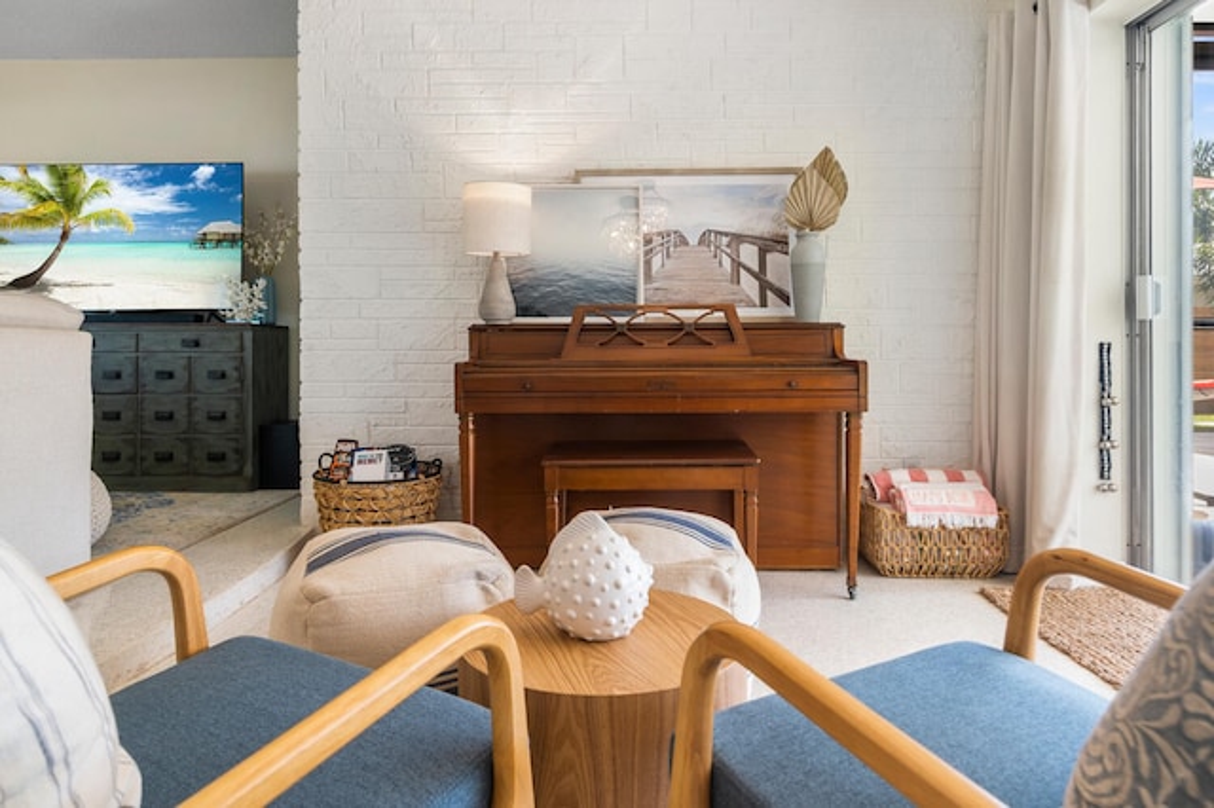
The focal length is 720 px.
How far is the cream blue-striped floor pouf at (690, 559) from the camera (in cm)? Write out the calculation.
Edges: (598, 512), (758, 578)
Real size ≈ 42.1 cm
Size in the image = √((758 - 598)² + (578 - 512)²) = 173 px
Depth = focal length · real size / size in the image = 720 · 42.1 / 173 = 175.2 cm
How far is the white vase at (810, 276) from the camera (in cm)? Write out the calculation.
Edges: (807, 231), (807, 322)
Real size ≈ 35.4 cm
Size in the image = 322 - 231 = 91 px
Depth = focal length · real size / size in the image = 720 · 35.4 / 91 = 280.1 cm
